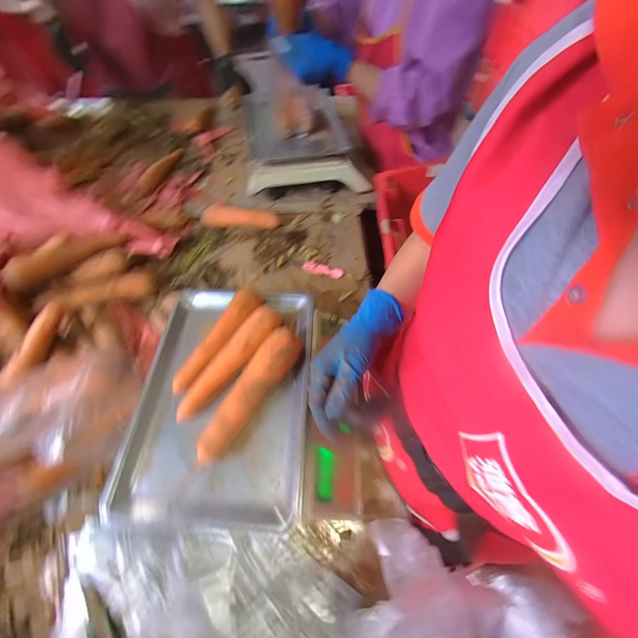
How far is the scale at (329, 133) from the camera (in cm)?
74.5
